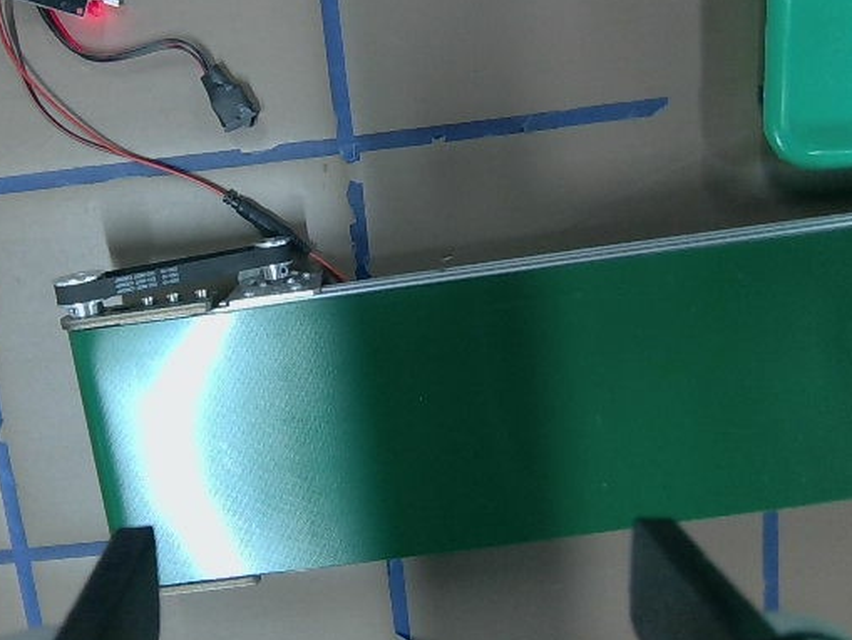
how far do my fingers have to go to hit the green tray at [812, 14], each way
Use mm.
=> right: 258 mm; up: 164 mm; forward: 298 mm
